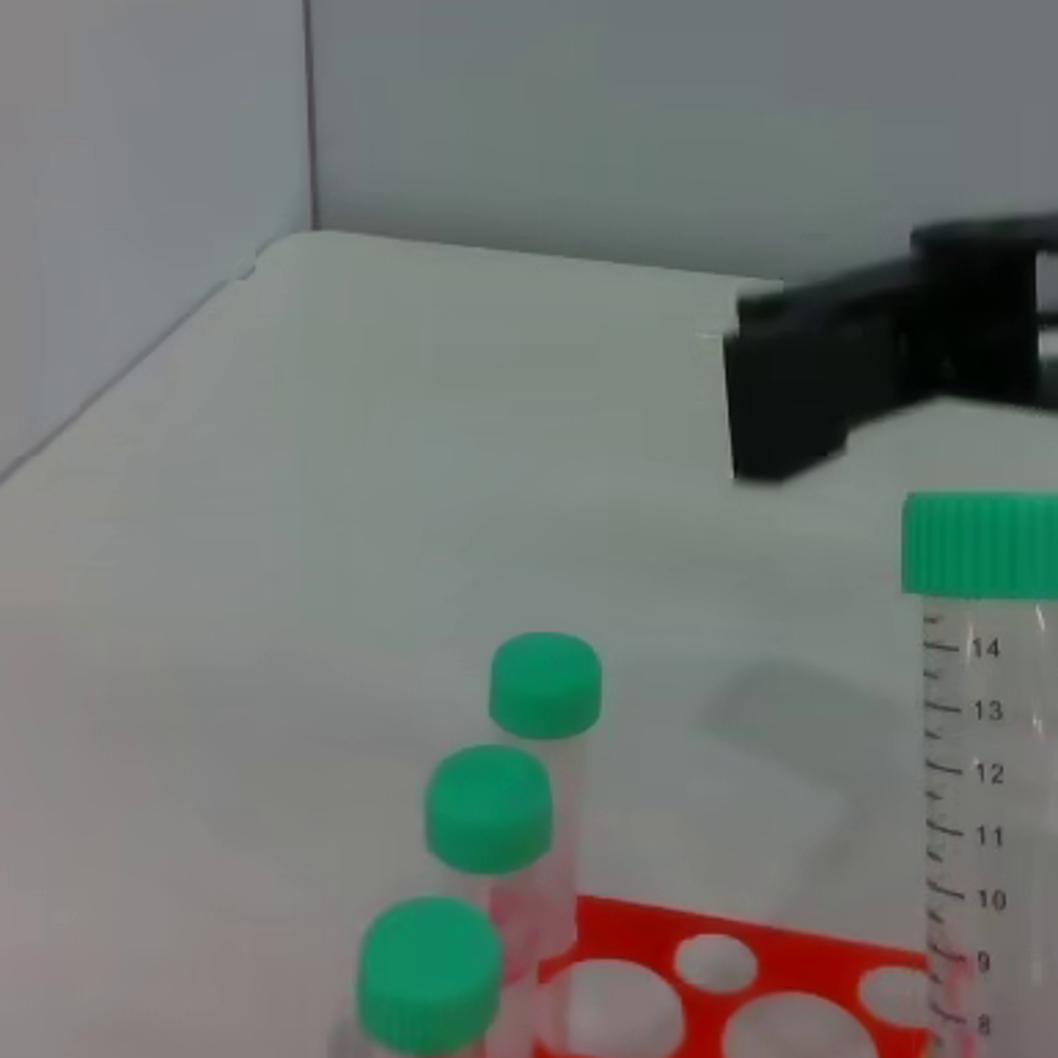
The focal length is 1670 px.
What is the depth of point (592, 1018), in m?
0.317
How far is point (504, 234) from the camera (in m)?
0.808
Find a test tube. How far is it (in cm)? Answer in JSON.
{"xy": [487, 798], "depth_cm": 26.9}
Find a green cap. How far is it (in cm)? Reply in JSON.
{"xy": [432, 954], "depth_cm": 23.9}
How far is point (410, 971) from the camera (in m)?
0.236
